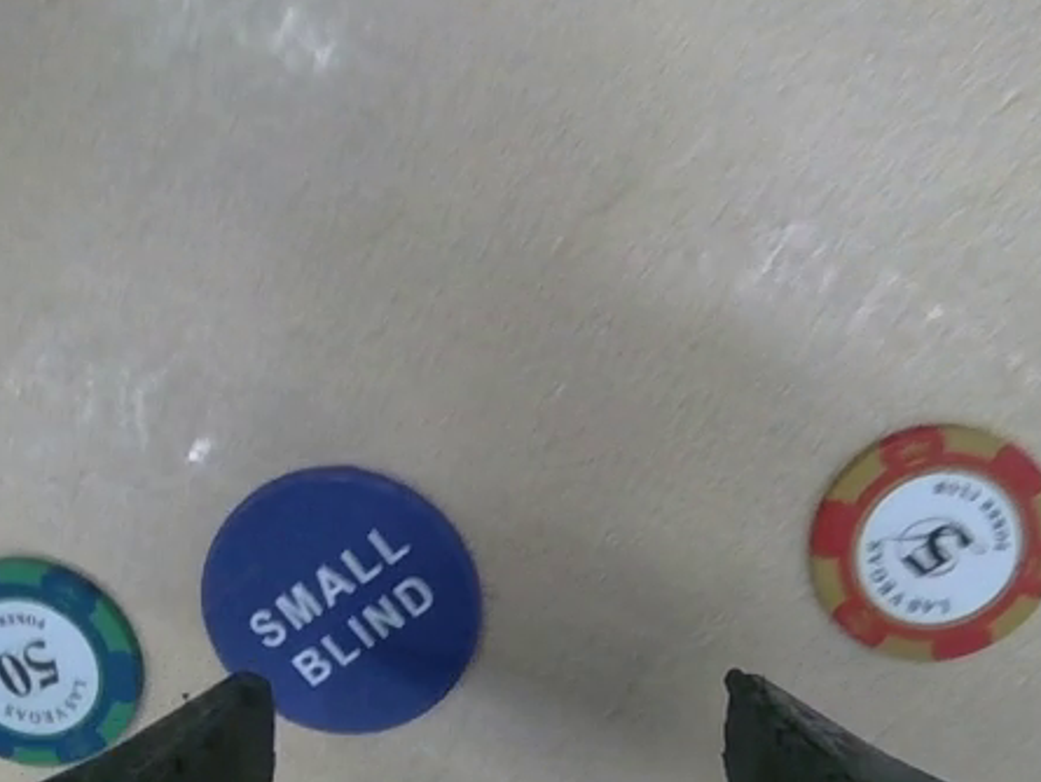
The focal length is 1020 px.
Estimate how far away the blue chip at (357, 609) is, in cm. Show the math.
Physical span ≈ 4.7 cm
Opposite edges: (236, 508), (450, 687)
Span in the image = √((450 - 236)² + (687 - 508)²) = 279 px
Depth = focal length · physical span / span in the image = 1020 · 4.7 / 279 = 17.2 cm
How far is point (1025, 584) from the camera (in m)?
0.165
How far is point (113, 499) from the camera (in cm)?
17.2
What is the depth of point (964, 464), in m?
0.159
